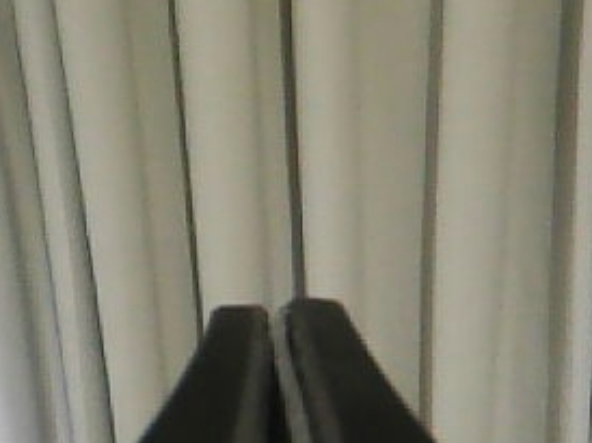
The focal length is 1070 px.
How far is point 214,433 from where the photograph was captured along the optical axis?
0.090m

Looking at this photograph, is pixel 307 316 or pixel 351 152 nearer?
pixel 307 316

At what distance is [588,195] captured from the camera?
3.508 feet

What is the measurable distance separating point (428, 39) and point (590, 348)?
1.230 ft

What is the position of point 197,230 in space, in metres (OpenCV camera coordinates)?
(-0.099, 0.009, 1.077)

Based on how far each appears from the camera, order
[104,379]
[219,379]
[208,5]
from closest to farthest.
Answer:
[219,379] < [208,5] < [104,379]

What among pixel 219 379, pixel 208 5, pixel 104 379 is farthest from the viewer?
pixel 104 379

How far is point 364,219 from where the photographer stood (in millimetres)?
1100

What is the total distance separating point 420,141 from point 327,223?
12.9 centimetres

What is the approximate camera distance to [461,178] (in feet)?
3.488

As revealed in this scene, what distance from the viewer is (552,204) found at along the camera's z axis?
3.676ft

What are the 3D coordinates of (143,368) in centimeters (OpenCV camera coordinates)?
(-15.9, 15.2, 113.1)

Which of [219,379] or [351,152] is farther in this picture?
[351,152]

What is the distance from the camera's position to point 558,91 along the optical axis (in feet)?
3.489

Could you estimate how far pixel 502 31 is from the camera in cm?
100.0

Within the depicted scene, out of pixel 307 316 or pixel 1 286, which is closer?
pixel 307 316

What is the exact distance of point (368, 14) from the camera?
1.000 metres

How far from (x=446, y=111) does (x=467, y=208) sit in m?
0.109

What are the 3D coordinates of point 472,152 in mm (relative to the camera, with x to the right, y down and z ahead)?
(172, -68, 1051)

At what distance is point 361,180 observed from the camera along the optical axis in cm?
107.9

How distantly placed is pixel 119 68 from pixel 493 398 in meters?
0.556

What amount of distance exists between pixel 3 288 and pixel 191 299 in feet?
0.637

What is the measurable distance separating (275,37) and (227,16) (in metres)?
0.068
